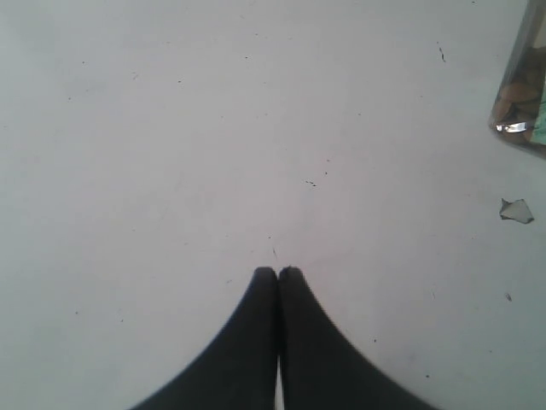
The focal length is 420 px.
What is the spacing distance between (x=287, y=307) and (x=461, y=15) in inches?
19.74

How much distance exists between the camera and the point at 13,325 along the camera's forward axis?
26.2 centimetres

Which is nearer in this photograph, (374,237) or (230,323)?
(230,323)

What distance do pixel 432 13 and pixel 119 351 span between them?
0.482 meters

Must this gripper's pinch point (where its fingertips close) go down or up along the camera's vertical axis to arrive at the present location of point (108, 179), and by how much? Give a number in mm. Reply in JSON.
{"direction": "up", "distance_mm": 37}

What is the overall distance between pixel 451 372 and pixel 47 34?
1.967ft

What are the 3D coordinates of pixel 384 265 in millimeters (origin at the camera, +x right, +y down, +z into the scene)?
(70, 49, 261)

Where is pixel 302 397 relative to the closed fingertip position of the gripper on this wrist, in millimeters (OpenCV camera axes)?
(3, -1, -58)

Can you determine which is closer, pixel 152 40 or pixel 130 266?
pixel 130 266

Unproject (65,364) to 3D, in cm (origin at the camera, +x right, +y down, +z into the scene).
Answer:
(-11.6, 10.0, 23.9)

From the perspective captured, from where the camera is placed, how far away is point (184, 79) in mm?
448

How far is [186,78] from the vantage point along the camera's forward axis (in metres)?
0.449

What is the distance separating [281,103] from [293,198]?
0.409 ft

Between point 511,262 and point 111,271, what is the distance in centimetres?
25.1

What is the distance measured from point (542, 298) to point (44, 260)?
0.313 metres

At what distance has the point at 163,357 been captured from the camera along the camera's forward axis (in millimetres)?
235

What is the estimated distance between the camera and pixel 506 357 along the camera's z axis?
0.709 feet

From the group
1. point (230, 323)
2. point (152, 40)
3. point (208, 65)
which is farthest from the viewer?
point (152, 40)

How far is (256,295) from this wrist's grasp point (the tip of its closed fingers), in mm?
24

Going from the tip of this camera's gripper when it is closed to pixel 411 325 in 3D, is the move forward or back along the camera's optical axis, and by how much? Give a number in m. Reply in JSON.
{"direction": "forward", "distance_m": 0.113}

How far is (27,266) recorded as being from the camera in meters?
0.290

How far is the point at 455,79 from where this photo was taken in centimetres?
39.7

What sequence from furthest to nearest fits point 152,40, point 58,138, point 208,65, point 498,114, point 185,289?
point 152,40
point 208,65
point 58,138
point 498,114
point 185,289

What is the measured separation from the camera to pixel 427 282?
250mm

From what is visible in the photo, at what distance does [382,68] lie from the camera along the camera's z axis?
0.425 meters

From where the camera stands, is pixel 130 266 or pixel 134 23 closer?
pixel 130 266

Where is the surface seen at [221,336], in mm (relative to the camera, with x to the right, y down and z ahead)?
(-10, 29, 81)
